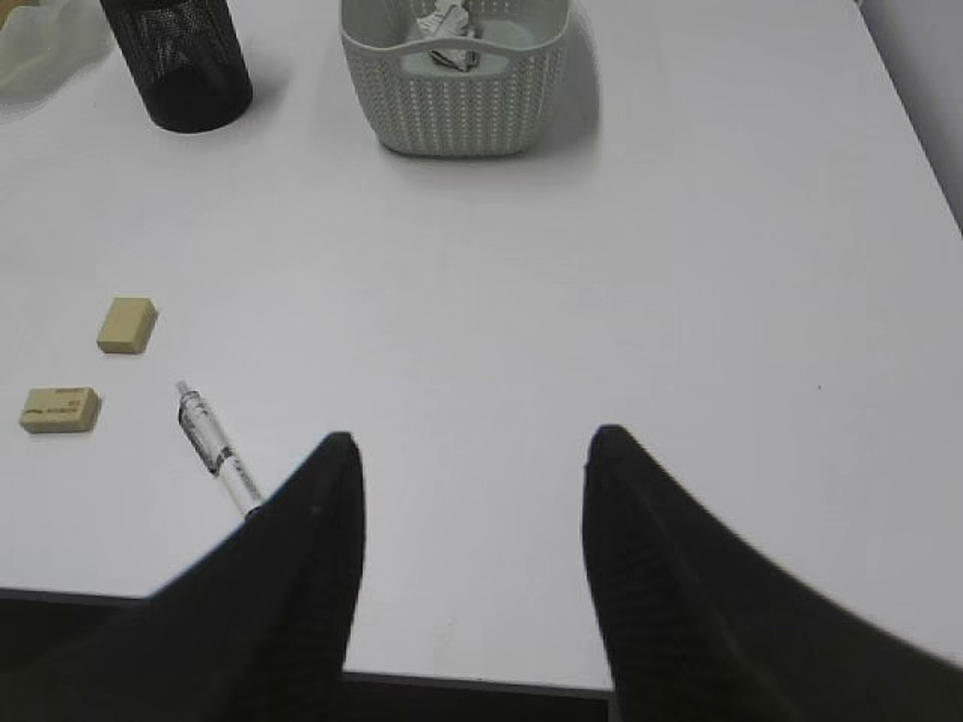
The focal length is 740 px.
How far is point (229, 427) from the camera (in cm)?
38.9
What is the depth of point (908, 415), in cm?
38.9
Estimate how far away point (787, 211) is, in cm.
48.1
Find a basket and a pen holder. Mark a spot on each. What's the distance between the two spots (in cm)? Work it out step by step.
Basket: at (426, 109), depth ≈ 47.7 cm
Pen holder: at (178, 44), depth ≈ 49.4 cm
Difference in the image plane ≈ 17.2 cm
Depth difference = 49.4 - 47.7 = 1.7 cm
Distance = √(difference in the image plane² + depth difference²) = √(17.2² + 1.7²) = 17.3 cm
